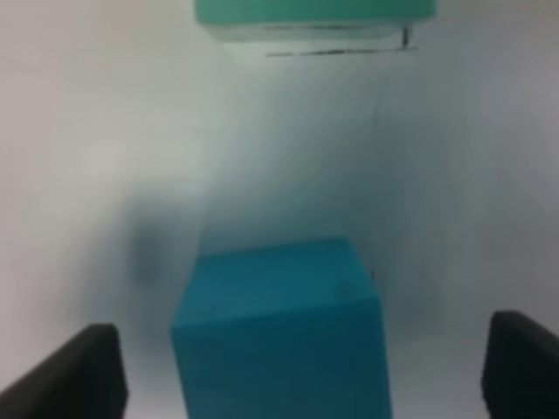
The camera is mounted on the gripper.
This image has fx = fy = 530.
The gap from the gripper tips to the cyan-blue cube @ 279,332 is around 2 centimetres.
